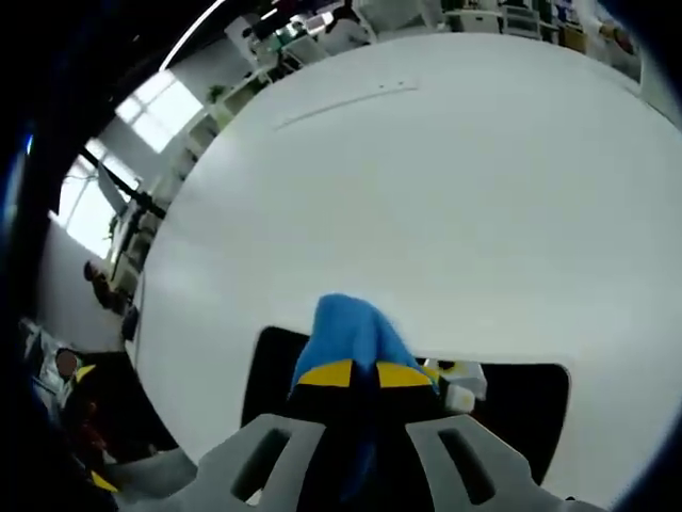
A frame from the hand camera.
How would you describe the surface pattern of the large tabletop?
Plain white, without a pattern

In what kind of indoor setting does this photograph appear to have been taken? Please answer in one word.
Office

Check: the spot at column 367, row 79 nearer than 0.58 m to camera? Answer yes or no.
yes

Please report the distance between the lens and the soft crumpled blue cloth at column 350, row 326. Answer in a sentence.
The soft crumpled blue cloth at column 350, row 326 sits about 0.125 m away.

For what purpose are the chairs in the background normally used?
They are normally used for sitting on.

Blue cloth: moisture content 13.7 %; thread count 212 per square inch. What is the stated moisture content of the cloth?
The stated moisture content of the cloth is 13.7 %.

